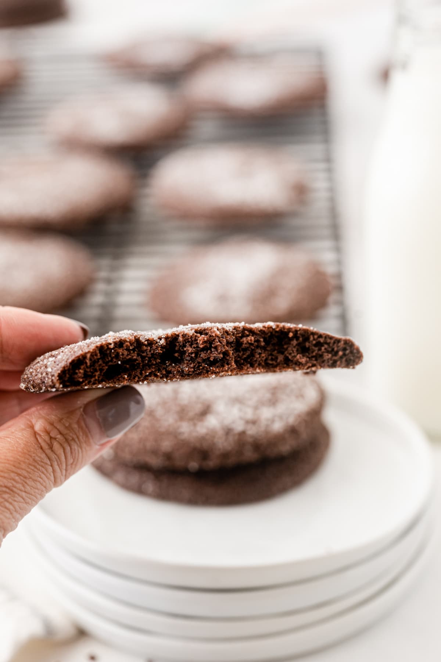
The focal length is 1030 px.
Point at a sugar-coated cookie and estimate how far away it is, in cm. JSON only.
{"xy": [223, 479], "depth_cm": 41.9}
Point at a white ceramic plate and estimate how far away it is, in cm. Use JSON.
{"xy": [221, 626], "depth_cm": 35.8}
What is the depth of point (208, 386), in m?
0.438
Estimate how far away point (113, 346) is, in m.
0.295
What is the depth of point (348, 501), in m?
0.417
